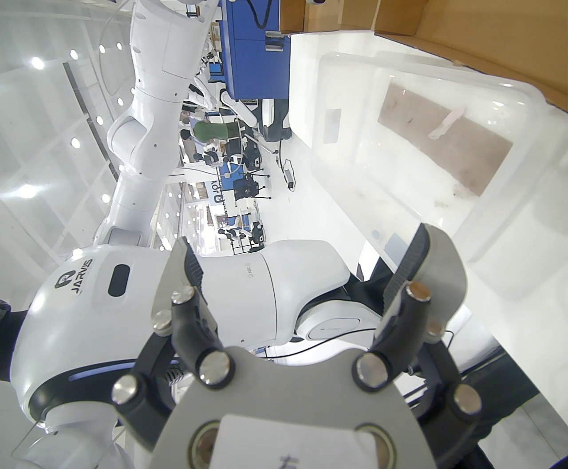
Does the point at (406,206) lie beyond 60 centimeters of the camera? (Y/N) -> N
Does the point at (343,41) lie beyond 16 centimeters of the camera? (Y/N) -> Y
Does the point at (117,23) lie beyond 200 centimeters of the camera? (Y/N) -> Y
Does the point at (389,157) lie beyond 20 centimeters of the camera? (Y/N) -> Y
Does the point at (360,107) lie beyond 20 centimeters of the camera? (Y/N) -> Y
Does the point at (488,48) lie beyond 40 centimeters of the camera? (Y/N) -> N
